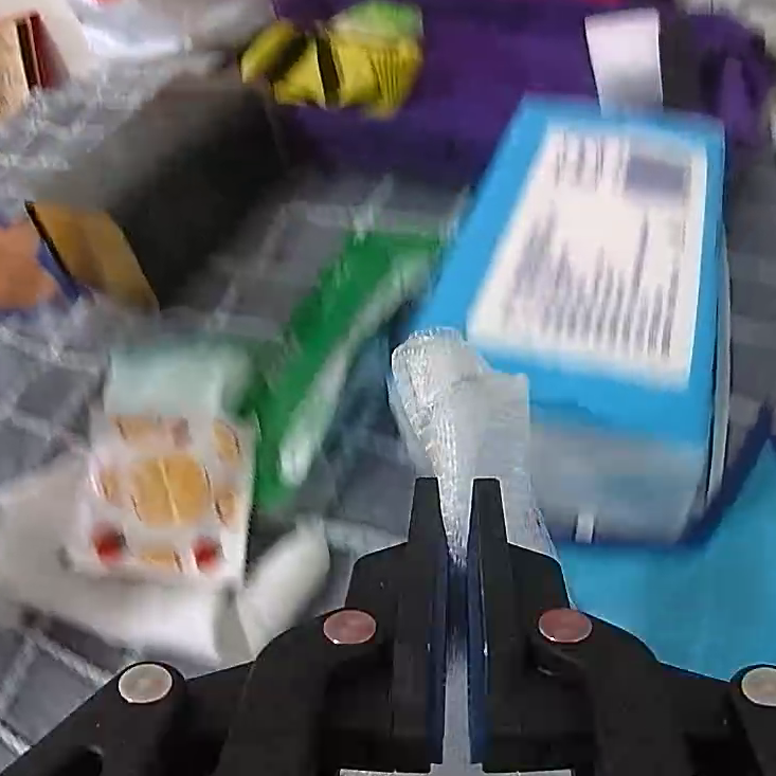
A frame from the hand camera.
**Question:** If a detector's box for the blue star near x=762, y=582 landed squarely on the blue tissue pack, is the box displaced to the left or right of where it belongs?
(a) left (b) right
**Answer:** (a) left

**Question:** Moving from the blue tissue pack to the blue star, does the horizontal pixel coordinate increase?
(a) yes (b) no
**Answer:** (a) yes

**Question:** Reading the image line by line, starting at the top like a page of text, which of the blue star or the blue tissue pack comes earlier?
(a) the blue star (b) the blue tissue pack
**Answer:** (b) the blue tissue pack

